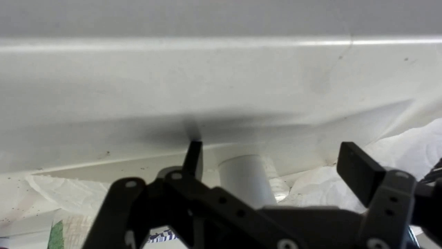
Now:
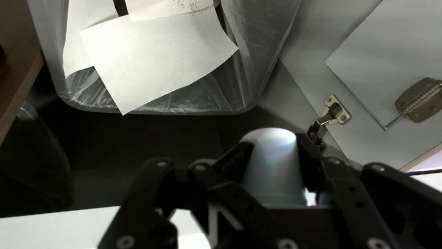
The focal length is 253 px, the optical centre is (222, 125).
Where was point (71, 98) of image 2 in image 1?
out of view
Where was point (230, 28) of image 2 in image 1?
out of view
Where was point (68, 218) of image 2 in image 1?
out of view
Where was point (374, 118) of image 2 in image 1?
out of view
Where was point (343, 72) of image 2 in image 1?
out of view
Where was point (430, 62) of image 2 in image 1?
out of view
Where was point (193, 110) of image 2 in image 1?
out of view
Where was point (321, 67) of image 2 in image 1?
out of view
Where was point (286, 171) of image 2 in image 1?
moved
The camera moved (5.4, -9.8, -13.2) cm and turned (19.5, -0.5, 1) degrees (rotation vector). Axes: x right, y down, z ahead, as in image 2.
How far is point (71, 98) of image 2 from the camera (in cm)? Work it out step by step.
In image 1: out of view, so can't triangulate
Estimated depth ~ 45.6 cm
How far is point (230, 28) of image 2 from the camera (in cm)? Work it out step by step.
In image 1: out of view, so can't triangulate
Estimated depth ~ 52.4 cm
